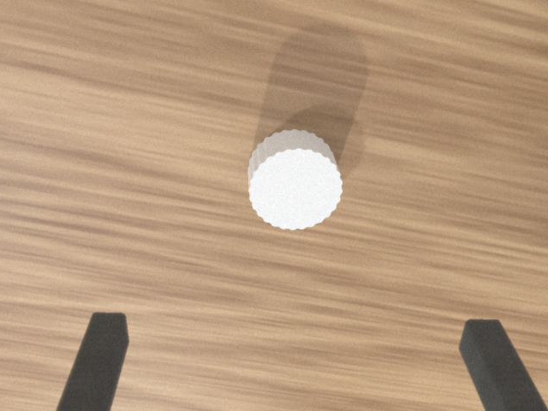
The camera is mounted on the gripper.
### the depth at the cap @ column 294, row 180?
About 8.5 inches.

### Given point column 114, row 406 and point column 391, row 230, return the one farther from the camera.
Point column 114, row 406.

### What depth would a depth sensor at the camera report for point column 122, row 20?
About 7.8 inches.

